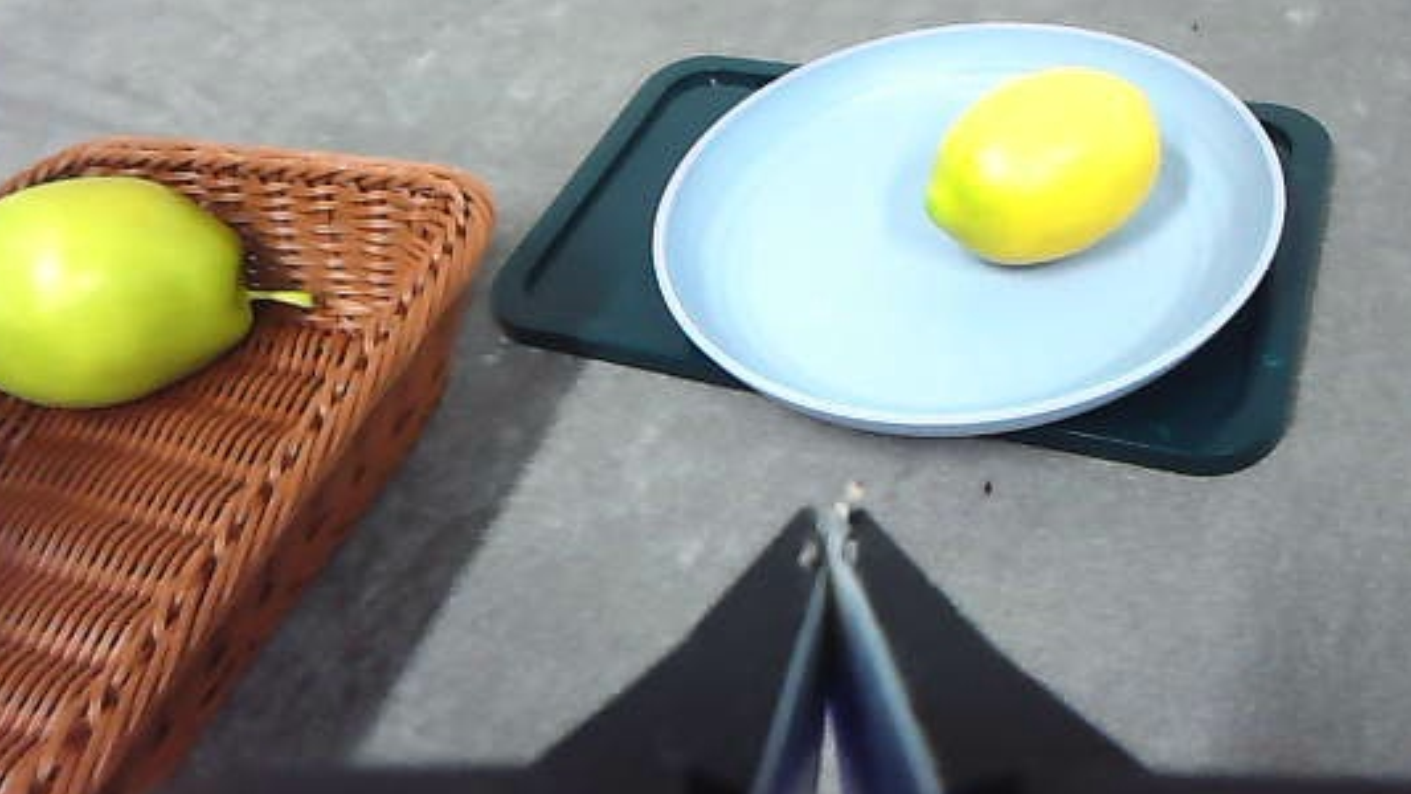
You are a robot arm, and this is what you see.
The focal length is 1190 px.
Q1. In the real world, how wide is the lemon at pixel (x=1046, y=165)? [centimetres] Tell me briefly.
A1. Measured across, the lemon at pixel (x=1046, y=165) comes to 6.9cm.

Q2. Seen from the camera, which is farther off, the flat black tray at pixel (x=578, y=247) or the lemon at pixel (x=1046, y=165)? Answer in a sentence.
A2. Between the flat black tray at pixel (x=578, y=247) and the lemon at pixel (x=1046, y=165), the greater distance from the camera belongs to the flat black tray.

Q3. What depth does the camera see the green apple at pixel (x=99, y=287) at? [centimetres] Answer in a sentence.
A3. The green apple at pixel (x=99, y=287) has a depth from the camera of 35.8cm.

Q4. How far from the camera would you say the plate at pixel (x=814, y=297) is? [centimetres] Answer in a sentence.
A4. The camera is separated from the plate at pixel (x=814, y=297) by 39.1cm.

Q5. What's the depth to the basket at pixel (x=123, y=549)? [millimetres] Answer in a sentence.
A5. The basket at pixel (x=123, y=549) appears at a camera distance of 359mm.

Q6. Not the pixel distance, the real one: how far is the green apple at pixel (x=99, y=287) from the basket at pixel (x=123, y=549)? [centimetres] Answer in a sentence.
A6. From the green apple at pixel (x=99, y=287) to the basket at pixel (x=123, y=549) it is 7.9cm.

